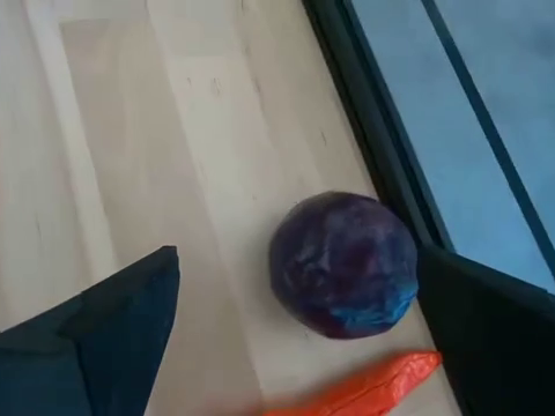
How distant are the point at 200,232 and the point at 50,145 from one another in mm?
81

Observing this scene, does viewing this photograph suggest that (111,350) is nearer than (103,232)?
Yes

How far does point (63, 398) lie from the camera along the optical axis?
54 mm

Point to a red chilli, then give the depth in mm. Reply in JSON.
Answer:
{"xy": [364, 387], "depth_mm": 173}

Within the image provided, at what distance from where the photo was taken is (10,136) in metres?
0.163

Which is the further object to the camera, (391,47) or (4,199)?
(391,47)

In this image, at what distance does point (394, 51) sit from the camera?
1396 millimetres

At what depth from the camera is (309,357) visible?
181 millimetres

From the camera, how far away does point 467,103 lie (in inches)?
56.67

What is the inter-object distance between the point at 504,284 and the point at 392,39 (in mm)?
1521

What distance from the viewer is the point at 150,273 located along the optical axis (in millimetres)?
87

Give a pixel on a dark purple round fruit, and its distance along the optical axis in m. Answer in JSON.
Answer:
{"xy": [345, 265], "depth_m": 0.153}

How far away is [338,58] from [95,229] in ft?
0.560

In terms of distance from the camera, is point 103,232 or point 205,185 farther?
point 205,185

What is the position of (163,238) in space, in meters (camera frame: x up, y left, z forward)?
(-0.014, 0.054, 0.174)

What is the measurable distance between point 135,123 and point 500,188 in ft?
4.828

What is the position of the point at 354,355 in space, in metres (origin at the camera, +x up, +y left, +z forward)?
(-0.074, -0.038, 0.189)

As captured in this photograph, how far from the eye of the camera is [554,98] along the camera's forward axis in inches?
63.15

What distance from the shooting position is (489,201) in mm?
1337
